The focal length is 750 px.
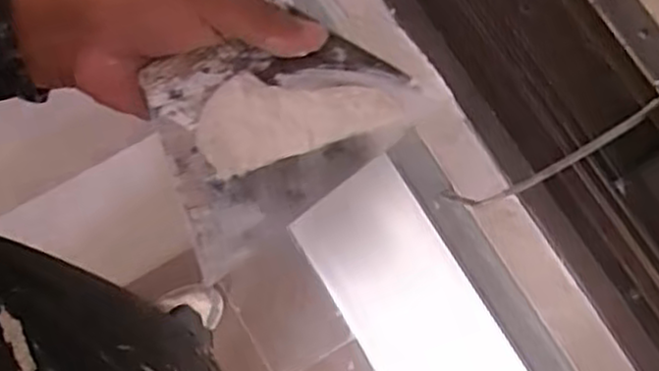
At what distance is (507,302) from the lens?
53.0 cm

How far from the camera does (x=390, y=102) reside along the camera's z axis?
0.366m

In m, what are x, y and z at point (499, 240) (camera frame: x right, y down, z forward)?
(0.118, 0.039, 0.528)

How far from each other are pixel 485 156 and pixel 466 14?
100 millimetres

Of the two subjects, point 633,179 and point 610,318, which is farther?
point 610,318

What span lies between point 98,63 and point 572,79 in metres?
0.316

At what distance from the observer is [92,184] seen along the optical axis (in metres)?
1.719

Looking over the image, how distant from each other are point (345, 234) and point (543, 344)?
0.890 meters

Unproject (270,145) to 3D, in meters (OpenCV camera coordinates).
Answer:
(-0.027, -0.018, 0.345)

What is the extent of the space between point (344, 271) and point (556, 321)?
90.8 cm

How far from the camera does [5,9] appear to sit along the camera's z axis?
0.336 meters

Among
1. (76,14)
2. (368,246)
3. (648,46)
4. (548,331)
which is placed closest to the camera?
(76,14)

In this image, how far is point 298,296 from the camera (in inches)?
57.74

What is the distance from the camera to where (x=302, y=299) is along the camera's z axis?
1465 mm

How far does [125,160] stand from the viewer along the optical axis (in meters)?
1.732

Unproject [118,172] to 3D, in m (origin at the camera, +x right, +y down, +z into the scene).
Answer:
(-0.495, -0.031, 1.734)

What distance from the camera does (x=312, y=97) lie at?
35.2 centimetres

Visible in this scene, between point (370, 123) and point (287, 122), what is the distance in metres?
0.044

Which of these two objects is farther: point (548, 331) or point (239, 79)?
point (548, 331)

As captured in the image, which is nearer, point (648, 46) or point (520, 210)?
point (520, 210)

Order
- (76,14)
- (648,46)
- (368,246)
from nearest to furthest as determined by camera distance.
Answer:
1. (76,14)
2. (648,46)
3. (368,246)

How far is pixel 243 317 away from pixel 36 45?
114.0cm

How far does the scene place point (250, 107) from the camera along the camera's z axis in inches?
13.37
